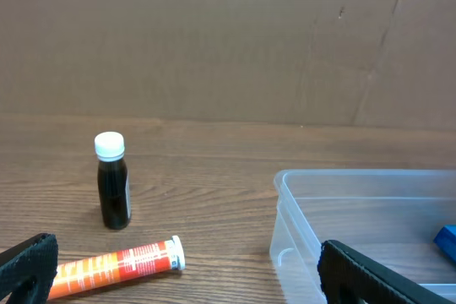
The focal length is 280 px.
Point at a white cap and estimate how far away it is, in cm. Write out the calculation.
Pixel: (108, 139)
Edges: (95, 146), (124, 146)
Apparent size = 124 - 95 = 29 px
Real size: about 2.9 cm
Distance from the camera = focal length * real size / apparent size = 280 * 2.9 / 29 = 28.0 cm
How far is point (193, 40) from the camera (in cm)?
53.7
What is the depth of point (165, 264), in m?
0.262
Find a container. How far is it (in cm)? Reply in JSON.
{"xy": [382, 210], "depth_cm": 29.1}
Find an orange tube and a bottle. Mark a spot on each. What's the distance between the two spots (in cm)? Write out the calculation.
Orange tube: pixel (97, 271), depth: about 24.8 cm
Bottle: pixel (114, 193), depth: about 29.9 cm
Difference across the image: about 6.3 cm
Depth difference = 29.9 - 24.8 = 5.1 cm
Straight-line distance = sqrt(difference across the image^2 + depth difference^2) = sqrt(6.3^2 + 5.1^2) = 8.1 cm
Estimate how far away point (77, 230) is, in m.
0.322
